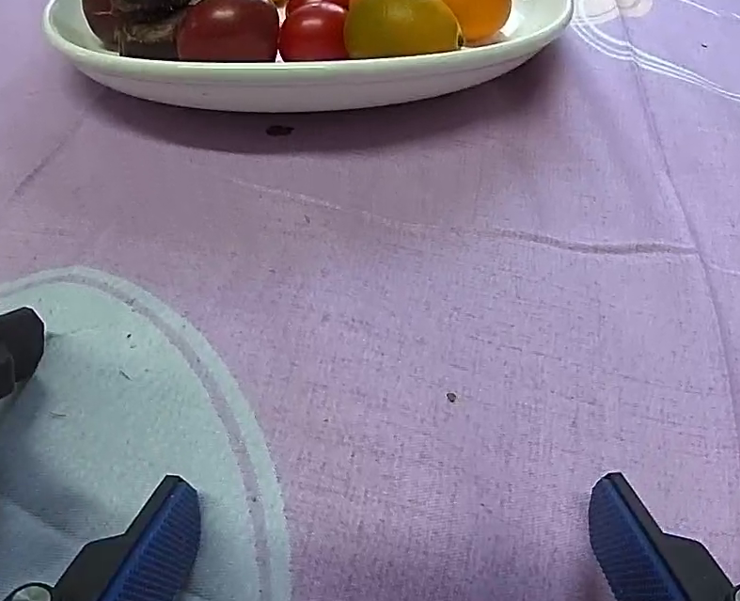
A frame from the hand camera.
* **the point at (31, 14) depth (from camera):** 295 mm
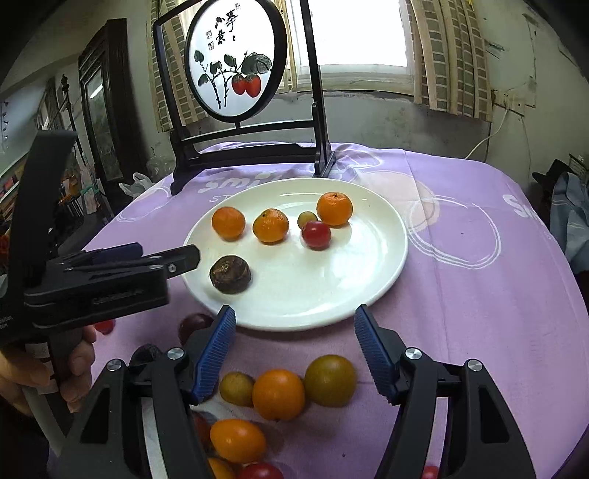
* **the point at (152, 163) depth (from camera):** 1269 mm
